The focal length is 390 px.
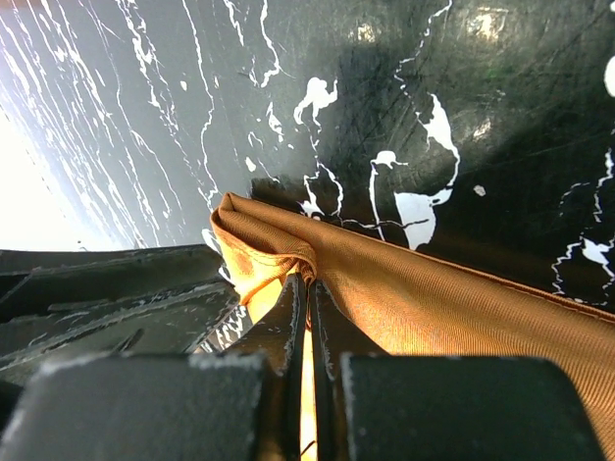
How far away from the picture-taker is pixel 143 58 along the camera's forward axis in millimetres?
187

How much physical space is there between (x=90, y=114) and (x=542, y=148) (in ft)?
1.00

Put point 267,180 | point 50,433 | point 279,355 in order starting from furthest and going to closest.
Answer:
1. point 267,180
2. point 279,355
3. point 50,433

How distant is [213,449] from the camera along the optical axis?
0.03 m

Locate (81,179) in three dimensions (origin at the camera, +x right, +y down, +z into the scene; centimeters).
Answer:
(-24.8, -5.5, 42.2)

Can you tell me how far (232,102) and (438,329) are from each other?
113 mm

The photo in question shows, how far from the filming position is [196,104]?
0.17 metres

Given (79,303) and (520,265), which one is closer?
(520,265)

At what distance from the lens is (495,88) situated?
8.3cm

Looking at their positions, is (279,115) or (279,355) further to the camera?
(279,115)

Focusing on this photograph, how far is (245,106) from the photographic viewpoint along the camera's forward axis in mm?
149

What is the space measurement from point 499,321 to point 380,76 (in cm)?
7.1

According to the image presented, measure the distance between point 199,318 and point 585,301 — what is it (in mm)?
119

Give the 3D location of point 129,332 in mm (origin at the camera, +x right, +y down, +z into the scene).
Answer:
(-59, 34, 127)

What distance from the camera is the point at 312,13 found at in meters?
0.11

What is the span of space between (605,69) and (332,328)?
0.07m

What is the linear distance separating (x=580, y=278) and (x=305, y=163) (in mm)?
90

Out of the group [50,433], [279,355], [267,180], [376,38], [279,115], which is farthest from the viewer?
[267,180]

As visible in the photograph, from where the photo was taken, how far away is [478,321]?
0.10 metres

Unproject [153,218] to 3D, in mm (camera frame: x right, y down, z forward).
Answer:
(-121, -10, 303)

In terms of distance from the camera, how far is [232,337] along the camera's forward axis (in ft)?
1.01

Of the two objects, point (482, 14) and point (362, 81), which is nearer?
point (482, 14)

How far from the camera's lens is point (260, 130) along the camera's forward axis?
0.15m
